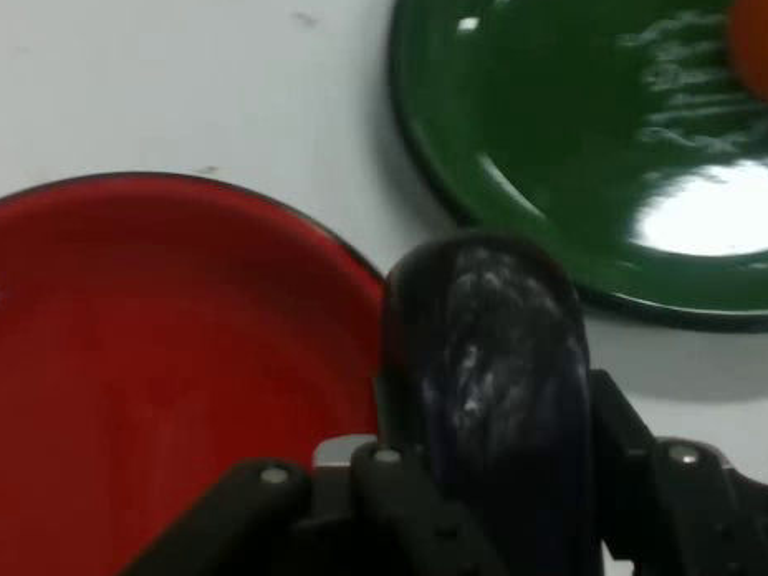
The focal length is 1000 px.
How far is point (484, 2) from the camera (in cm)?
39.6
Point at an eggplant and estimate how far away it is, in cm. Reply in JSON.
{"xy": [490, 369], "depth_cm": 15.5}
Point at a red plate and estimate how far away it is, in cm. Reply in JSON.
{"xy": [45, 394], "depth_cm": 35.4}
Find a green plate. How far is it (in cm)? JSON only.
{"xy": [540, 98], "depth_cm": 38.1}
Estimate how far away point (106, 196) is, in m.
0.352
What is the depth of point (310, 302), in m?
0.344
